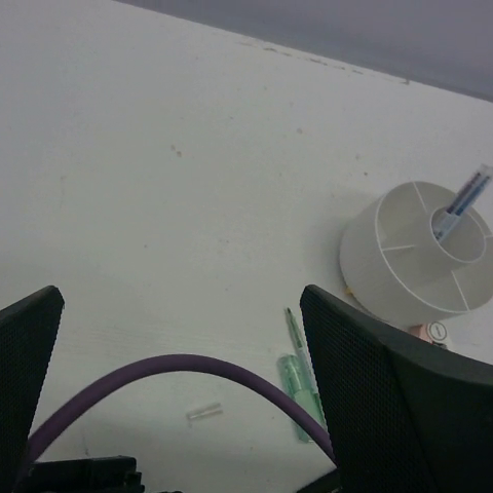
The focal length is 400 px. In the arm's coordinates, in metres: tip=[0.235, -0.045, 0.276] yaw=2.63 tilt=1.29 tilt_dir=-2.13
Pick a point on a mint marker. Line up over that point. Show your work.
Mint marker: at (299, 394)
Where the gripper would land: (134, 392)
Gap right in the picture ≈ 0.166 m
Gap up in the picture ≈ -0.001 m
Picture right, in the arm's axes = (cos(yaw), sin(yaw)) = (cos(2.63), sin(2.63)) = (-0.872, 0.490)
Picture up, in the arm's axes = (-sin(yaw), cos(yaw)) = (-0.490, -0.872)
Move = gap right * picture right + gap up * picture up = 0.166 * (-0.872, 0.490) + (-0.001) * (-0.490, -0.872) = (-0.144, 0.082) m
Goal = tip + move = (0.235, -0.045) + (-0.144, 0.082) = (0.091, 0.037) m
Distance to move = sqrt((-0.144)^2 + 0.082^2) = 0.166 m
Already lined up (within 0.02 m)? 0.166 >= 0.02, so no
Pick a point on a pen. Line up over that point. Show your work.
Pen: at (463, 201)
Where the gripper would land: (134, 392)
Gap right in the picture ≈ 0.300 m
Gap up in the picture ≈ 0.167 m
Picture right, in the arm's axes = (cos(yaw), sin(yaw)) = (cos(2.63), sin(2.63)) = (-0.872, 0.490)
Picture up, in the arm's axes = (-sin(yaw), cos(yaw)) = (-0.490, -0.872)
Move = gap right * picture right + gap up * picture up = 0.300 * (-0.872, 0.490) + 0.167 * (-0.490, -0.872) = (-0.343, 0.001) m
Goal = tip + move = (0.235, -0.045) + (-0.343, 0.001) = (-0.108, -0.044) m
Distance to move = sqrt((-0.343)^2 + 0.001^2) = 0.343 m
Already lined up (within 0.02 m)? 0.343 >= 0.02, so no
